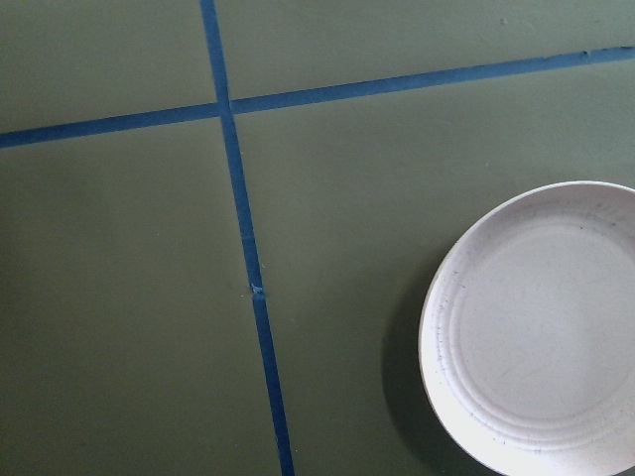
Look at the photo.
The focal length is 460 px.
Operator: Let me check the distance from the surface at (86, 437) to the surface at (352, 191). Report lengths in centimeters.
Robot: 27.2
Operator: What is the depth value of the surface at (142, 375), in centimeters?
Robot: 34.4
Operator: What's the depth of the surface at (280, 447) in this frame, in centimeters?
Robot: 35.6
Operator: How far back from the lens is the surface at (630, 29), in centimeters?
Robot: 33.7
